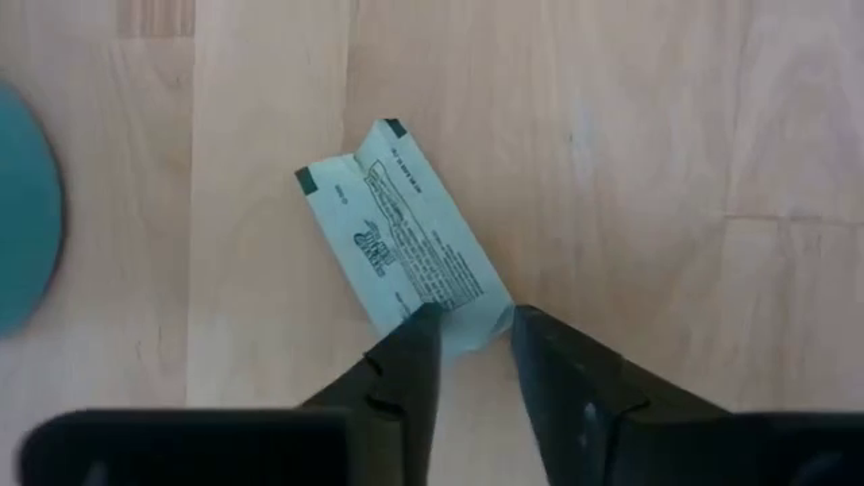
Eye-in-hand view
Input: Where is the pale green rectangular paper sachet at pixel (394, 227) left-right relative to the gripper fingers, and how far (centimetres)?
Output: Left: 1.9 cm
